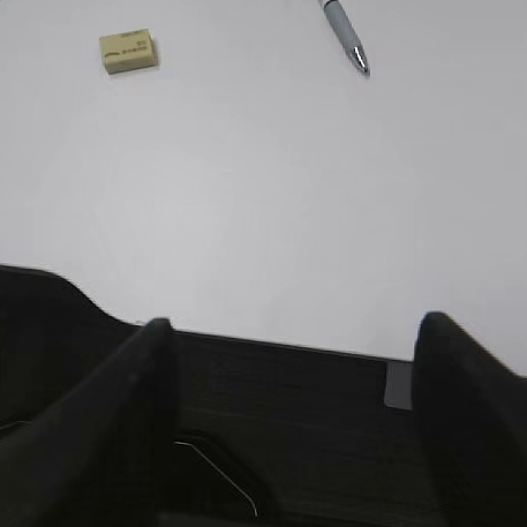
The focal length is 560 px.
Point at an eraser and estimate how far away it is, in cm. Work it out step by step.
Location: (126, 51)
Edge pixels: (103, 56), (154, 46)
Apparent size = sqrt((154 - 103)^2 + (56 - 46)^2) = 52 px
True size: about 3.2 cm
Depth = focal length * true size / apparent size = 560 * 3.2 / 52 = 34.5 cm
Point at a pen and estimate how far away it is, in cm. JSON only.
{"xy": [329, 1], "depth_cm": 37.6}
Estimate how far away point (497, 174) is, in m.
0.35
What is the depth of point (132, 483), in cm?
9.1
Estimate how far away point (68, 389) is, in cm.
103.7
